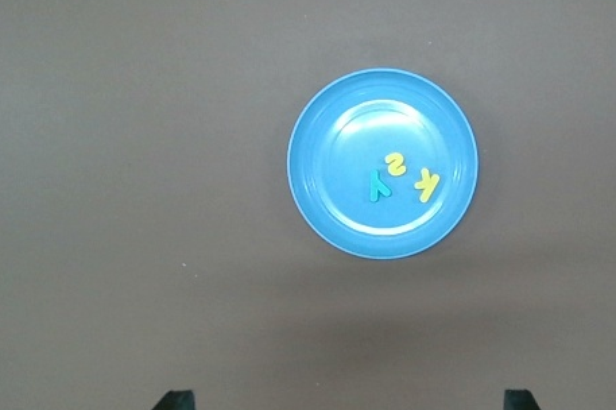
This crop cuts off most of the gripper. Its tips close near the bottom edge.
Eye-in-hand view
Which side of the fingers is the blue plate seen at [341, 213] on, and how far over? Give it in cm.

left by 3.6 cm

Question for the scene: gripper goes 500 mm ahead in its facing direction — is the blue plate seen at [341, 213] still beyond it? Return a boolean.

false

